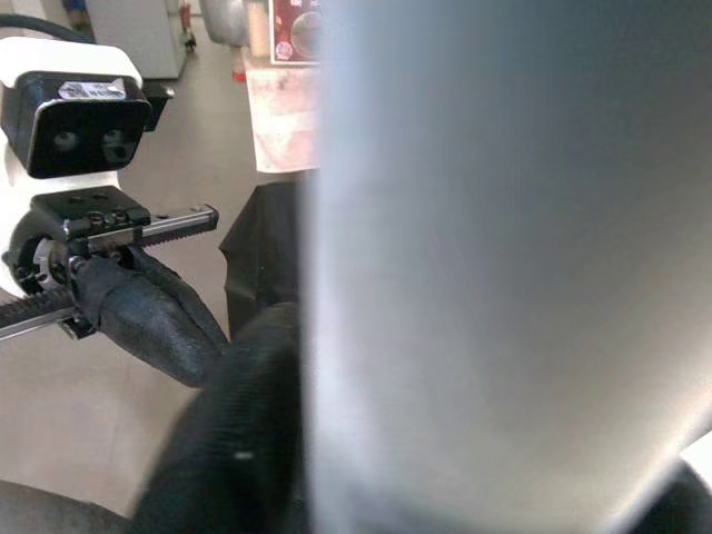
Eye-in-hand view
Operator: Determine whether the spot at (41, 131) is located at a distance greater than 0.07 meters from the camera. Yes or no?
Robot: Yes.
Operator: how far between the spot at (41, 131) and the spot at (310, 474)
Roughly is fine.
Robot: Approx. 0.16 meters.
Operator: ok so the spot at (23, 199) and the spot at (593, 185), which one is further away from the camera in this shot
Robot: The spot at (23, 199).
Operator: Roughly how far is the spot at (593, 185) from the spot at (144, 109) in the actual scene? Roughly is fine.
Robot: Approx. 0.18 meters.
Operator: The spot at (144, 109) is less than 0.1 meters from camera, true? Yes or no?
Robot: No.
